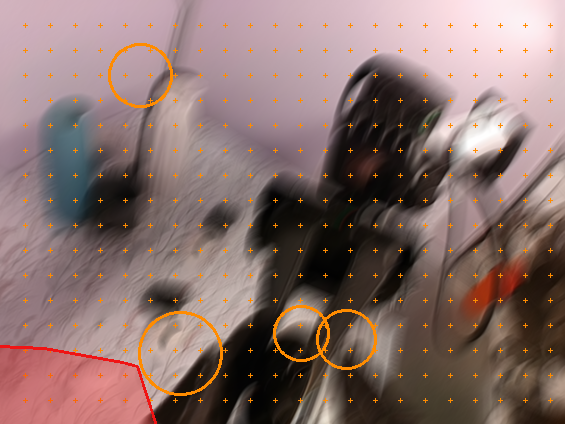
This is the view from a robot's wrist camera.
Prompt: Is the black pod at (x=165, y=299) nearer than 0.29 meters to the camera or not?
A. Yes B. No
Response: B

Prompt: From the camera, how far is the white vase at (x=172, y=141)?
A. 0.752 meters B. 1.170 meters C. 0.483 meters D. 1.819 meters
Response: C

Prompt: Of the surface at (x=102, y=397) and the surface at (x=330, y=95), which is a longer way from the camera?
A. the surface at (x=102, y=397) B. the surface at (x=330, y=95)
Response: B

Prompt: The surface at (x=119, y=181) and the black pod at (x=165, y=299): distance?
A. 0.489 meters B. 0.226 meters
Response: B

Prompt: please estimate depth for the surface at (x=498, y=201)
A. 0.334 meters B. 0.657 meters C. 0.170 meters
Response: B

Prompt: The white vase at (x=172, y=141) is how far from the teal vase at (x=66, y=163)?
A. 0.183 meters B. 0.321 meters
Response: A

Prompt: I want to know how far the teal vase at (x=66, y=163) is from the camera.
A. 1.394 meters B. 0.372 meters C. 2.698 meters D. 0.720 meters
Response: B

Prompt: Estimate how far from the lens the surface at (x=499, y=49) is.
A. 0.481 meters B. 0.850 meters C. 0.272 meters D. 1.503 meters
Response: A

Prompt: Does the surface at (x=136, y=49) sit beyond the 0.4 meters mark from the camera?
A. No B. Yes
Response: B

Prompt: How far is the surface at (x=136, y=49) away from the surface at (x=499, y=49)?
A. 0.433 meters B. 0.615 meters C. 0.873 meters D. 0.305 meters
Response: C

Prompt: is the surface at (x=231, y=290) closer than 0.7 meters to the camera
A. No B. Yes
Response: B

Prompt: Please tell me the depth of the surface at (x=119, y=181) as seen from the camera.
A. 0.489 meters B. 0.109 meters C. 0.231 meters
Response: A

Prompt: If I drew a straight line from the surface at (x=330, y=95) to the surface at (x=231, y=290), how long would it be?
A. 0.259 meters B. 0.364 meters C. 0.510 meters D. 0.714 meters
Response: C

